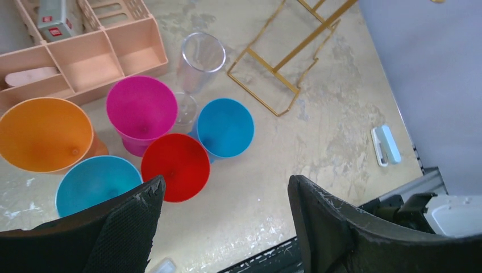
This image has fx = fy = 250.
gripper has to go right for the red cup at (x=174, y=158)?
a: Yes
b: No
b: No
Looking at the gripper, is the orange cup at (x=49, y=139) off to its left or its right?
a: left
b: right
a: left
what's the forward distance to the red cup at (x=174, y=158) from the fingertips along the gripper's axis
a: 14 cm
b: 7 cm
a: 14 cm
